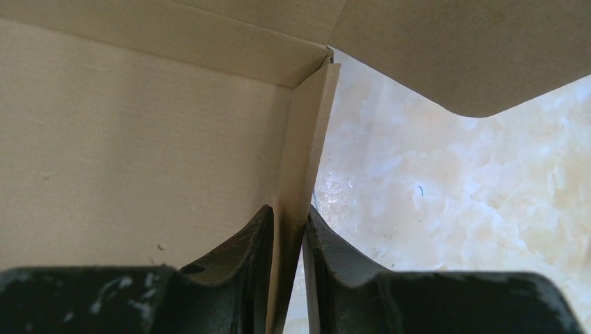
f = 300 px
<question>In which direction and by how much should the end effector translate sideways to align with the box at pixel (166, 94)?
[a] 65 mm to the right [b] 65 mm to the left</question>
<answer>[b] 65 mm to the left</answer>
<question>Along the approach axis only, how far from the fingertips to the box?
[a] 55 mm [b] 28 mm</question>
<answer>[a] 55 mm</answer>
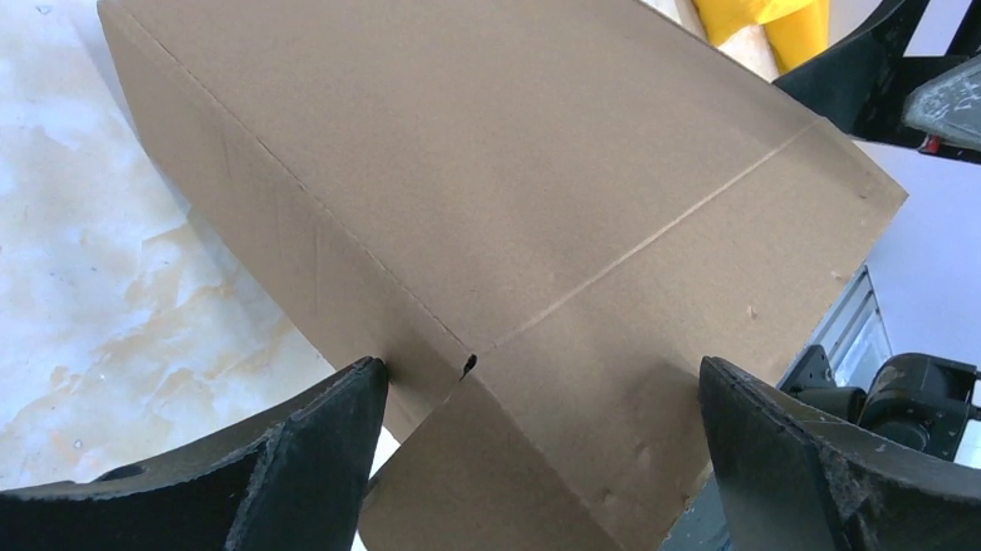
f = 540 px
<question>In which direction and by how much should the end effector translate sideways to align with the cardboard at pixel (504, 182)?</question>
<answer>11 mm to the left</answer>
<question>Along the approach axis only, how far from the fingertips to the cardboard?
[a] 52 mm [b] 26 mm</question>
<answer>[a] 52 mm</answer>
